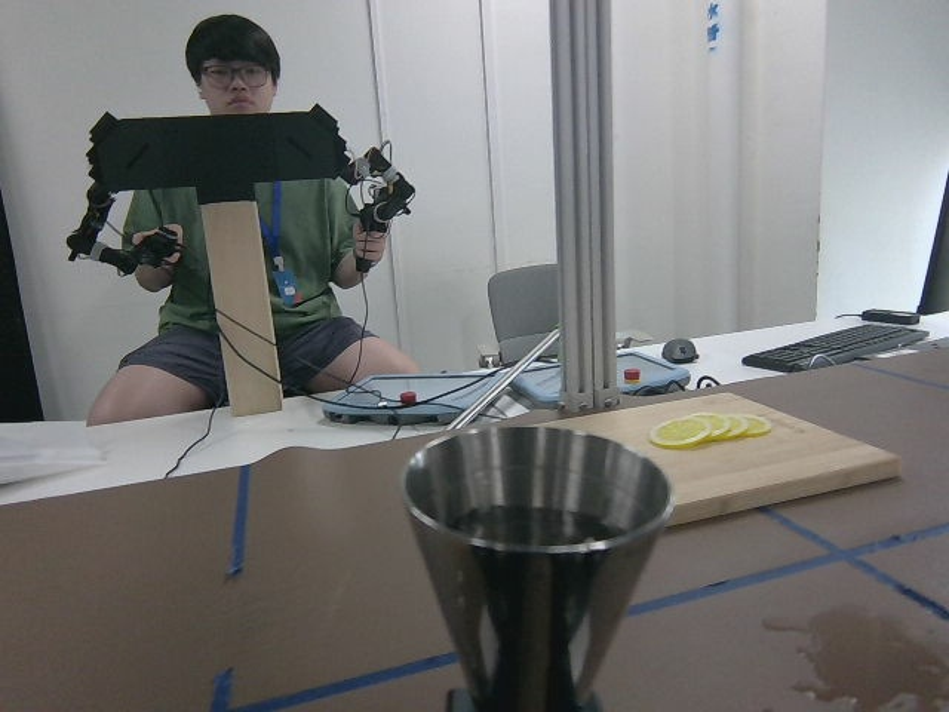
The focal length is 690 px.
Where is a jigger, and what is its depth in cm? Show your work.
Pixel: (539, 564)
Edge pixels: (427, 568), (644, 568)
Span in pixels = 644 − 427 = 217 px
Physical span ≈ 5.6 cm
Depth = focal length × physical span / span in pixels = 690 × 5.6 / 217 = 17.8 cm
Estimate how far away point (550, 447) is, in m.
0.221
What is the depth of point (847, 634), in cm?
38.6
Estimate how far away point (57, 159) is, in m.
2.218
